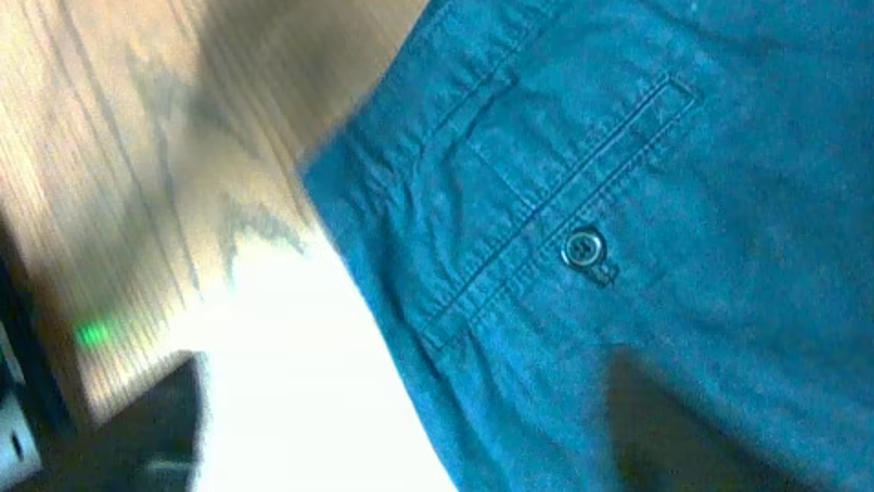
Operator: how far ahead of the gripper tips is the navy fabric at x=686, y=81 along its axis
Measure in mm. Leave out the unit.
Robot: 138
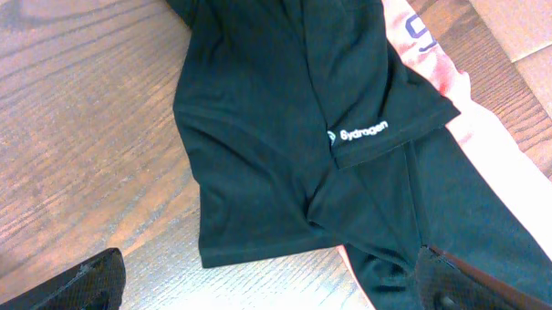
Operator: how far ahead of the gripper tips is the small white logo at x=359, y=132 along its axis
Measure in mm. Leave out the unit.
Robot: 217
